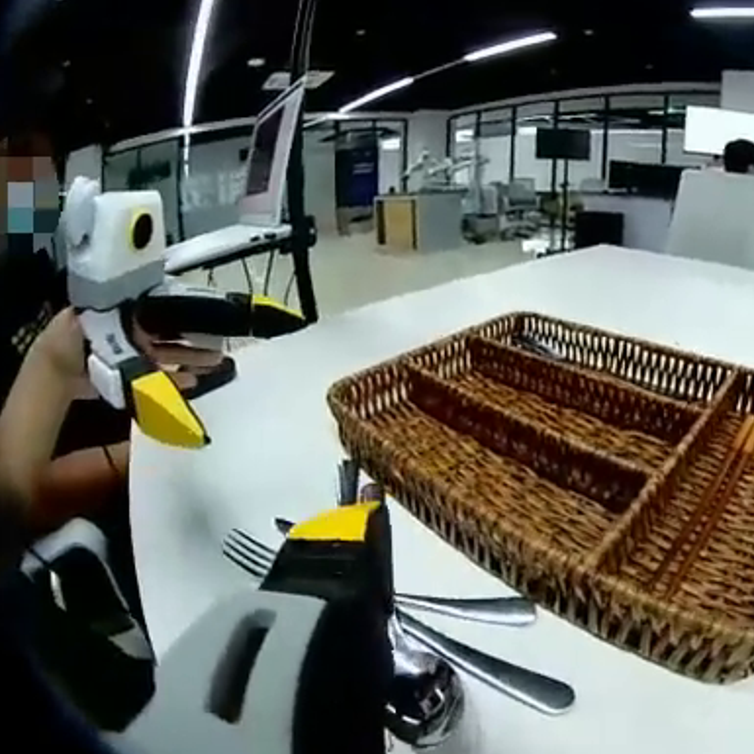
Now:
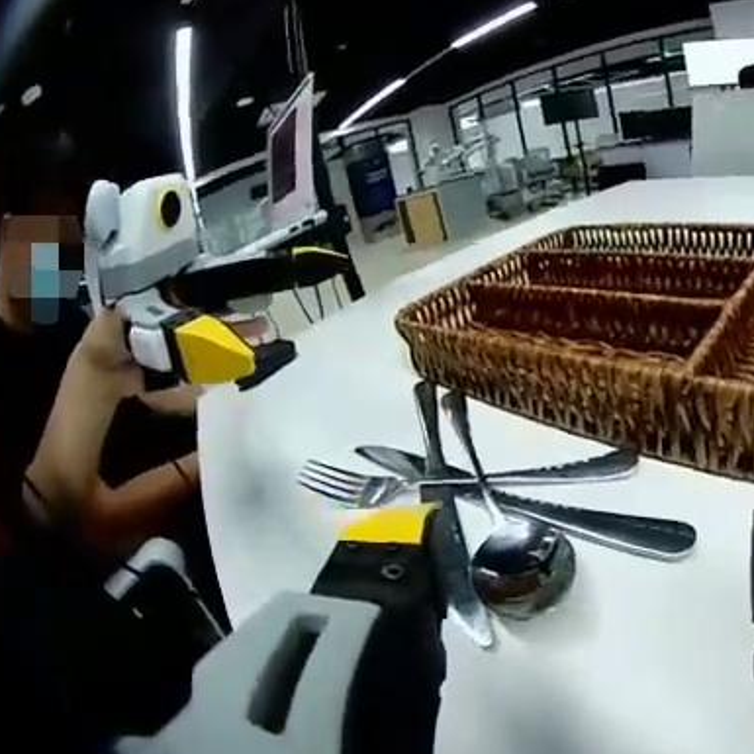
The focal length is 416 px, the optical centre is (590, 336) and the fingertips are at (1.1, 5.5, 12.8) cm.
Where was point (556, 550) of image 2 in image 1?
[450, 682]
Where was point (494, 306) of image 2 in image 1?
[429, 394]
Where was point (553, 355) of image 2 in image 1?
[468, 505]
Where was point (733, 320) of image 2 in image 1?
[654, 494]
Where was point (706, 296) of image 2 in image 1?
[640, 434]
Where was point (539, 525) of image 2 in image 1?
[436, 656]
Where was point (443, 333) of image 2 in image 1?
[370, 432]
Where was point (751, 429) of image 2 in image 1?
[641, 622]
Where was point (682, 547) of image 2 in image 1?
[562, 704]
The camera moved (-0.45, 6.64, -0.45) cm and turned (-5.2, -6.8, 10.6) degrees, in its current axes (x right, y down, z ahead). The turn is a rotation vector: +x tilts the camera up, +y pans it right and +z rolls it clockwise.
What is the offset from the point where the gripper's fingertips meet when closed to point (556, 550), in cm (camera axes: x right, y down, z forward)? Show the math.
Same point in image 1: (450, 682)
Lens distortion: too large to triangulate
Estimated depth ≈ 13.2 cm
Right of the camera ≈ -1.2 cm
Down from the camera ≈ 7.5 cm
Offset = (right, down, depth) − fingertips = (-1.2, 7.5, 13.2) − (1.1, 5.5, 12.8) = (-2.3, 2.0, 0.4) cm
Is that point where the fingertips would close? no
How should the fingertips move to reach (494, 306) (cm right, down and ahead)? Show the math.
Same point in image 1: (429, 394)
Lens distortion: too large to triangulate
Estimated depth ≈ 36.0 cm
Right of the camera = (x − centre x) × depth ÷ focal length = (494 − 590) × 36.0 ÷ 416 = -8.3 cm
Down from the camera = (y − centre y) × depth ÷ focal length = (306 − 336) × 36.0 ÷ 416 = -2.6 cm
Offset = (right, down, depth) − fingertips = (-8.3, -2.6, 36.0) − (1.1, 5.5, 12.8) = (-9.4, -8.1, 23.2) cm
Is that point where the fingertips would close? no
